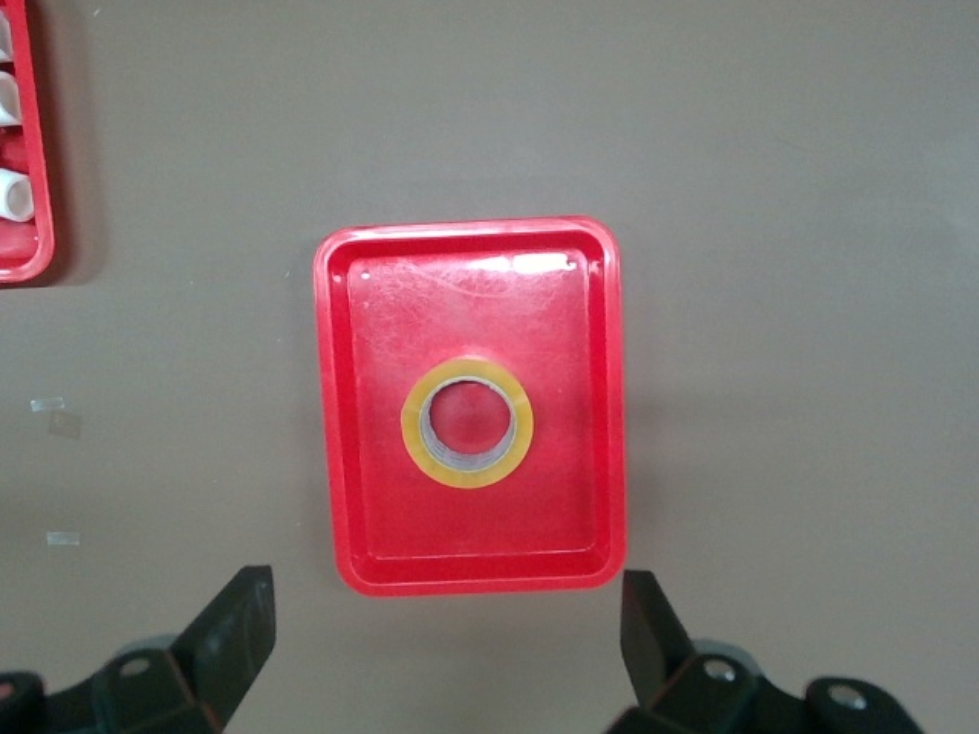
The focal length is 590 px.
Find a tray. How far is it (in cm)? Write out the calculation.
Position in the image: (384, 522)
Endpoints: (464, 222), (481, 592)
Apparent span = sqrt((481 - 464)^2 + (592 - 222)^2) = 370 px
True span: about 33.1 cm
Distance = focal length * true span / apparent span = 590 * 33.1 / 370 = 52.8 cm
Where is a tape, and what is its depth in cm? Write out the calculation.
Position in the image: (467, 476)
Endpoints: (401, 423), (533, 423)
Apparent span = 533 - 401 = 132 px
True span: about 11.3 cm
Distance = focal length * true span / apparent span = 590 * 11.3 / 132 = 50.5 cm
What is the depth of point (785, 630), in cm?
57.1
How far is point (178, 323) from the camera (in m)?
0.55
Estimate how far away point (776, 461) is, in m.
0.55
